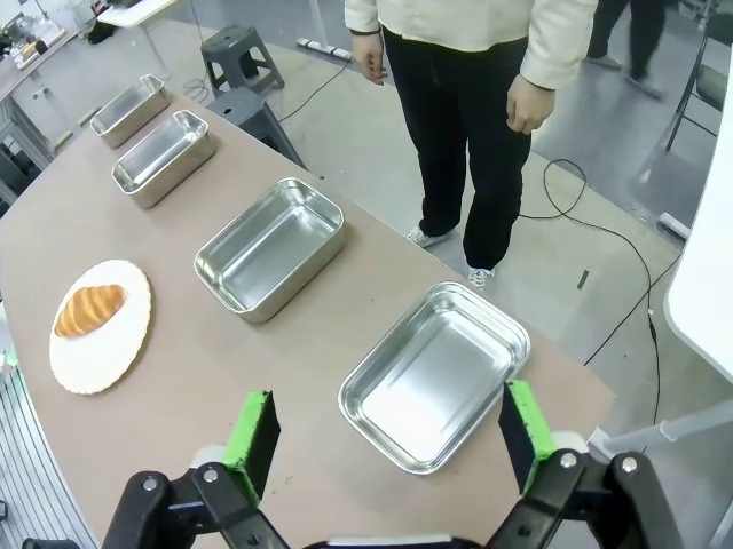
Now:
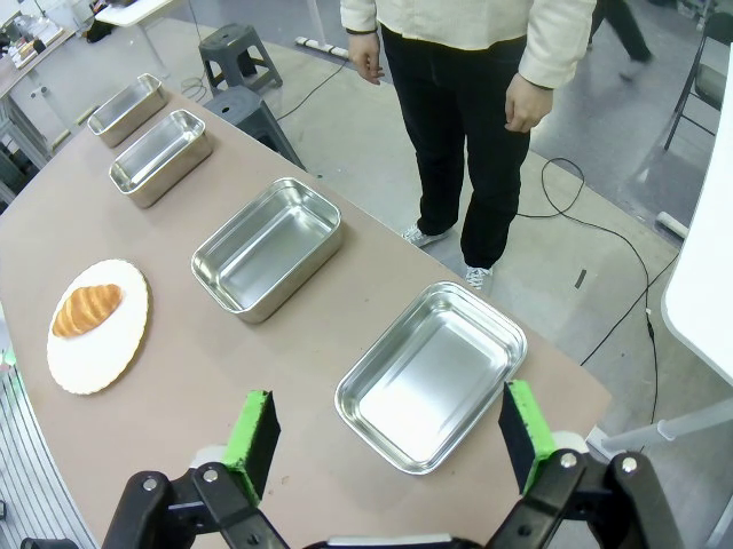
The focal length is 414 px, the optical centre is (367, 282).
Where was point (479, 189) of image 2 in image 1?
[481, 190]
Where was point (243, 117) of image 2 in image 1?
[245, 118]
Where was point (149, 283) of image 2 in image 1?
[152, 283]
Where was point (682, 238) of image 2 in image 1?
[683, 239]
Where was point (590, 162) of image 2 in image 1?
[592, 164]
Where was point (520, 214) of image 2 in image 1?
[522, 215]
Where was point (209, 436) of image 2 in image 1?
[211, 436]
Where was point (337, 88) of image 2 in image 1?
[339, 90]
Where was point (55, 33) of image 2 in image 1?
[57, 35]
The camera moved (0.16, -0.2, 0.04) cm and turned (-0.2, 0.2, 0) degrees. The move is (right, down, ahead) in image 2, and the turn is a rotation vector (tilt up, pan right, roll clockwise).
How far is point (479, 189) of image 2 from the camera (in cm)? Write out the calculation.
In image 1: (481, 190)
Lens distortion: small
Without the rotation = (481, 190) rotated by (0.2, -0.2, 0) degrees = (480, 189)
Disparity in x = 480 - 479 = 1 px, too small to triangulate
Depth ~ 107.2 cm
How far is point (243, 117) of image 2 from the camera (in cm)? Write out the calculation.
In image 1: (245, 118)
Lens distortion: too large to triangulate
Depth ~ 141.8 cm
